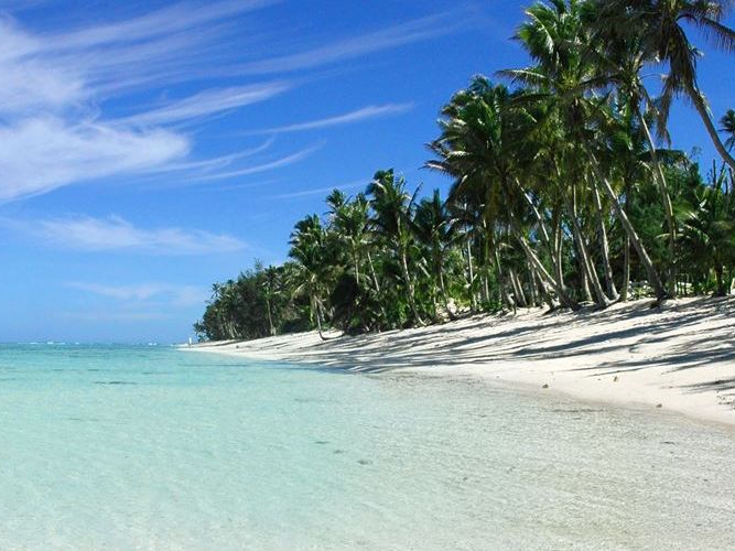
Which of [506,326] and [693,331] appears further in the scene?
[506,326]

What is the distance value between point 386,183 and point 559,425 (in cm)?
3633

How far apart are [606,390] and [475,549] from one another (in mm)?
9177

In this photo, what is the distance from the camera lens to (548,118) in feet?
96.2

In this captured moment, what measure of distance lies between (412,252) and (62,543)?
4286 centimetres

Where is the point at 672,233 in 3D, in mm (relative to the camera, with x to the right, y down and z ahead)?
(10048, -1403, 26183)

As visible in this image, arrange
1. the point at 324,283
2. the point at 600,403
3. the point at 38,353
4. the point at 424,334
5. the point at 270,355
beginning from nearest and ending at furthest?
the point at 600,403 → the point at 424,334 → the point at 270,355 → the point at 324,283 → the point at 38,353

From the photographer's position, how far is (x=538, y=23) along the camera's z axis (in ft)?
94.7

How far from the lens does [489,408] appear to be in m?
11.6

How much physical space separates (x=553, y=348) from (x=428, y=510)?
17186 mm

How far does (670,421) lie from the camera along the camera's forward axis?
939 centimetres

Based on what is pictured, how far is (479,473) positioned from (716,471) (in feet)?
6.12

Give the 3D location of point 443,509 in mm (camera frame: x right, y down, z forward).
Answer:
(527, 1637, 5412)

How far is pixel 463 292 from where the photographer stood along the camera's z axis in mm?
53764

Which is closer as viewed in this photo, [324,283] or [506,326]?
[506,326]

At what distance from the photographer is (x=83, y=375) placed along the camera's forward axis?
2608 cm

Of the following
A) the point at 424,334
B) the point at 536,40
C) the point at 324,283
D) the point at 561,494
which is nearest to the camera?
the point at 561,494

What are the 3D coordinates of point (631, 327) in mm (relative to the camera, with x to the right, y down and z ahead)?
(7447, 1481, 22314)

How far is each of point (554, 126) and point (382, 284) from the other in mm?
28255

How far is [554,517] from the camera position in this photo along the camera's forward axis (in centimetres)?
513

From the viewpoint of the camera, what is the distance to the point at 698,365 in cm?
1367

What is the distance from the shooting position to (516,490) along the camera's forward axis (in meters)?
5.94

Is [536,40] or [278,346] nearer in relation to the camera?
[536,40]
